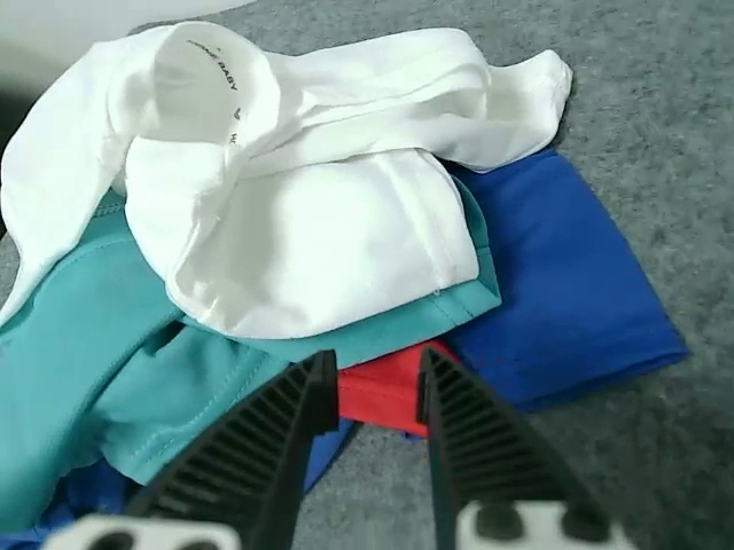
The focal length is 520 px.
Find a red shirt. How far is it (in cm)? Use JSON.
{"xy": [379, 395], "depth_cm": 19.4}
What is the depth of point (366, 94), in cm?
21.3
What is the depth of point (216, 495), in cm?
8.4
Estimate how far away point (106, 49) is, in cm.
18.8
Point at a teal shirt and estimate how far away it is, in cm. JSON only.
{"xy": [92, 343], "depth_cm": 17.7}
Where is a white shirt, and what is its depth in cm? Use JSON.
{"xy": [321, 206], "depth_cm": 19.0}
